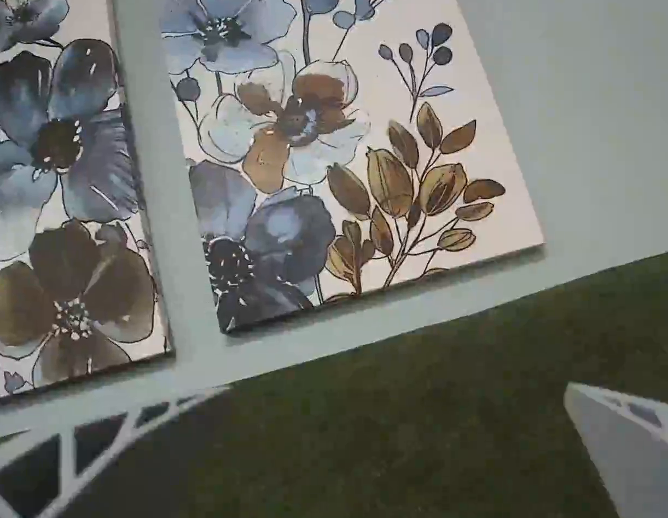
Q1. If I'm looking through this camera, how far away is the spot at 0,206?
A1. That's 101.0 cm.

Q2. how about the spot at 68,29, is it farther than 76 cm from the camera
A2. yes

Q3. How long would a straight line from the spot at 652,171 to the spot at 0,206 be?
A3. 129.5 cm or so.

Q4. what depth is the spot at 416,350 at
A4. Depth: 60.5 cm.

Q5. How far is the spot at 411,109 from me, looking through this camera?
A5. 102.4 cm.

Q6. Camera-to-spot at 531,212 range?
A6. 97.2 cm or so.

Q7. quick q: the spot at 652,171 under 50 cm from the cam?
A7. no

